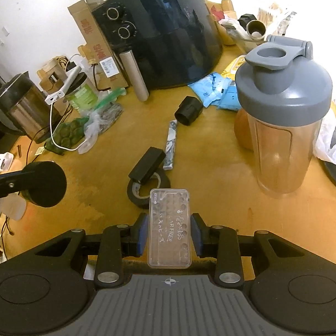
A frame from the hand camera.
(1) What's the actual width across the black threaded cap at (x=188, y=111)?
(1) 0.3 in
(2) 0.9 in
(3) 1.7 in
(4) 0.5 in
Solution: (3)
(2) Could you figure out which of the shaker bottle at (x=282, y=131) and the small black box at (x=147, y=164) is farther away?
(1) the small black box
(2) the shaker bottle
Solution: (1)
(3) Okay, and how long is the black threaded cap at (x=188, y=111)?
(1) 5.3 in
(2) 2.4 in
Solution: (2)
